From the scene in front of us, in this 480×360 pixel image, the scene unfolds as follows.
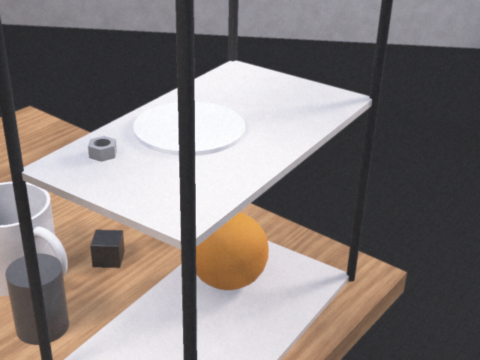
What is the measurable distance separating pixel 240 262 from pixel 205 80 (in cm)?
17.3

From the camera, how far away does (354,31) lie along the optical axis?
3824mm

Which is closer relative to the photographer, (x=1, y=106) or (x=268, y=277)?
(x=1, y=106)

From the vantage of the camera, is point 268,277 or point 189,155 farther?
point 268,277

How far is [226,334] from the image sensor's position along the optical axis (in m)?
0.649

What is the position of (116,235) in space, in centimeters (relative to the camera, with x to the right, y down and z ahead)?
(-13.0, 5.8, 74.1)

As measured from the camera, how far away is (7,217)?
0.742 m

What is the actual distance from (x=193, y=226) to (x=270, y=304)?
0.942 ft

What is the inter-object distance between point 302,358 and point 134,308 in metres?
0.168

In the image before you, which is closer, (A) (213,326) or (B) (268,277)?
(A) (213,326)

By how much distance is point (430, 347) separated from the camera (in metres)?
1.838

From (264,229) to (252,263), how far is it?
14.2 cm

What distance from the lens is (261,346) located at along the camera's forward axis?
2.091 ft

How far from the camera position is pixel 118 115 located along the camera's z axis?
299.0cm

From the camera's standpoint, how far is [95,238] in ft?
2.409

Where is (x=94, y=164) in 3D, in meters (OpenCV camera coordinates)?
(-0.106, -0.011, 0.513)

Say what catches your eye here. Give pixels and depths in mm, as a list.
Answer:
- cylinder [50, 294]: 619 mm
- cube [107, 248]: 726 mm

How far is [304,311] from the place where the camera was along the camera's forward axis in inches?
26.72
